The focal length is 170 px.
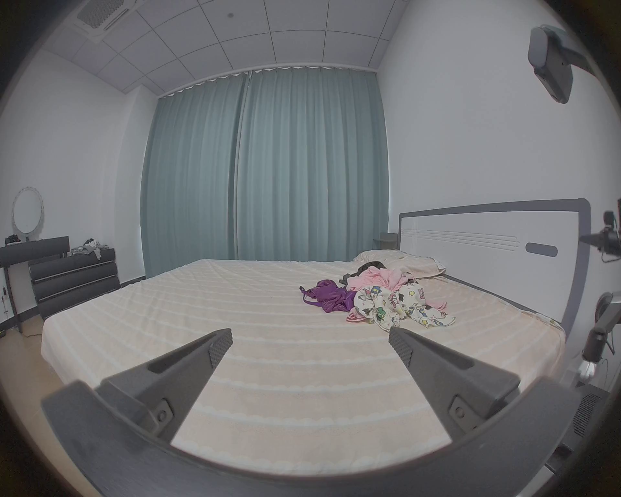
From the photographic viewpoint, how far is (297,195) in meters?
1.741

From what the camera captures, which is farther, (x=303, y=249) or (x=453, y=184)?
(x=303, y=249)

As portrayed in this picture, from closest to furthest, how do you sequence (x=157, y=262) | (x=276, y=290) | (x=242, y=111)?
(x=276, y=290) < (x=242, y=111) < (x=157, y=262)

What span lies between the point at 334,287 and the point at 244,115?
219.0cm

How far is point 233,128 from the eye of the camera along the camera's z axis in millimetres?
1627

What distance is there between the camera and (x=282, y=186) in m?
1.728

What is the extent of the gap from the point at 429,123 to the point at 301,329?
5.256 feet

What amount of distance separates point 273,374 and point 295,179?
173.9 cm

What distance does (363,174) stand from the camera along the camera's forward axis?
1.761 metres

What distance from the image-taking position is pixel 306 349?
15.59 inches

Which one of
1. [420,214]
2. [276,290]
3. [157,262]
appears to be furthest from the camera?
[157,262]

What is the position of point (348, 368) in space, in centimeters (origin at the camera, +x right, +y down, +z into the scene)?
(8.8, 27.3, 32.9)

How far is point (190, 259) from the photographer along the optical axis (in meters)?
1.797

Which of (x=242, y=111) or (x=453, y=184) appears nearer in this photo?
(x=453, y=184)

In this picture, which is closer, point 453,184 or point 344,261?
point 453,184

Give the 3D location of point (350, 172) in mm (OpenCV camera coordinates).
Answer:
(455, -850, 1743)

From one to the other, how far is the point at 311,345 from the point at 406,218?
1.414 m

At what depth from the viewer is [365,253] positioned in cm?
145.2

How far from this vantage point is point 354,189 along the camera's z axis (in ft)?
5.807

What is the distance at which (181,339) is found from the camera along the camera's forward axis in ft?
1.211

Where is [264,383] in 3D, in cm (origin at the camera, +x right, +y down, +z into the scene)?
(-9.2, 27.7, 27.9)

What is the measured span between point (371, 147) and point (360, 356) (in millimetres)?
2060

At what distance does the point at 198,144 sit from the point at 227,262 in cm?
157.2
